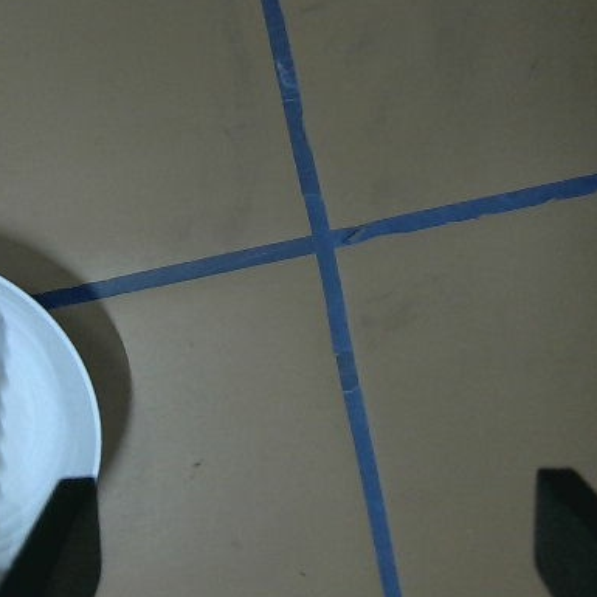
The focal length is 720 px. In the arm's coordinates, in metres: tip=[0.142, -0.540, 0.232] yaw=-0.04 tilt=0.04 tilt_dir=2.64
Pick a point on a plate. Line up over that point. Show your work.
Plate: at (41, 439)
Where the gripper would land: (298, 304)
Error right in the image ≈ -0.145 m
Error up in the image ≈ -0.076 m
Image right, in the arm's axes = (cos(yaw), sin(yaw)) = (cos(-0.04), sin(-0.04)) = (0.999, -0.040)
Image up, in the arm's axes = (-sin(yaw), cos(yaw)) = (0.040, 0.999)
Move = error right * image right + error up * image up = -0.145 * (0.999, -0.040) + (-0.076) * (0.040, 0.999) = (-0.148, -0.070) m
Goal = tip + move = (0.142, -0.540) + (-0.148, -0.070) = (-0.006, -0.610) m
Distance to move = sqrt((-0.148)^2 + (-0.070)^2) = 0.164 m
Lined up before the move (within 0.02 m)? 0.164 >= 0.02, so no
